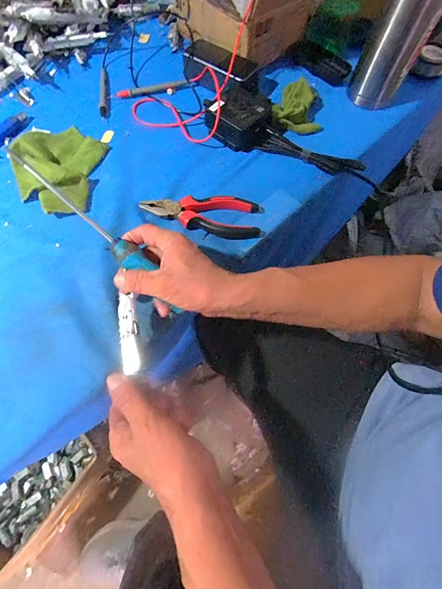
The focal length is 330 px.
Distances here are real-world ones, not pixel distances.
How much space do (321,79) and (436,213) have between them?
60.9 cm

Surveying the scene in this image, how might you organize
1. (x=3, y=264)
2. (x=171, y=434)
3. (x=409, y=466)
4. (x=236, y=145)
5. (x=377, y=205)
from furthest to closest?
(x=377, y=205)
(x=236, y=145)
(x=3, y=264)
(x=409, y=466)
(x=171, y=434)

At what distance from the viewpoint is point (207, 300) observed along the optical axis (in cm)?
32.8

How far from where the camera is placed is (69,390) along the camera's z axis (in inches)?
14.59

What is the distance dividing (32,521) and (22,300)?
0.698 m

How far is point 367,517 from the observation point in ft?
1.234

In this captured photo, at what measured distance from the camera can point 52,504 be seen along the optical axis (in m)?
0.864

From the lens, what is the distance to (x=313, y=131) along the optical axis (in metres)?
0.494

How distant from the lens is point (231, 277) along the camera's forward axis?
33.5cm

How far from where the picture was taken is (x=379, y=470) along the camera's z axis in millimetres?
384

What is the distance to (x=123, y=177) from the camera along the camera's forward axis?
18.30 inches

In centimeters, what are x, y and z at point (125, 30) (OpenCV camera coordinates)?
(-18.9, -52.1, 56.9)

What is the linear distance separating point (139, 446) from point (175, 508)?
0.053 m

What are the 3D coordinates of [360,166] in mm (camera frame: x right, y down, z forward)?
(209, -196, 472)

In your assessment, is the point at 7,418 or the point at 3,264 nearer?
the point at 7,418

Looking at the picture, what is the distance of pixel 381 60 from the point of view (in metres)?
0.440

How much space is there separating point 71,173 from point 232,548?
444 mm

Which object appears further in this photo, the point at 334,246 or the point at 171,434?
the point at 334,246

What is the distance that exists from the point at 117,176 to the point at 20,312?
224mm

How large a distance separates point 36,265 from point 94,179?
0.145 m

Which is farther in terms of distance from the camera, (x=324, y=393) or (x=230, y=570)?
(x=324, y=393)

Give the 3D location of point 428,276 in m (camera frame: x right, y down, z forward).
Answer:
(0.217, -0.023, 0.350)

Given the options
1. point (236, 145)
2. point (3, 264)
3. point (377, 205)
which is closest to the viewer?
point (3, 264)
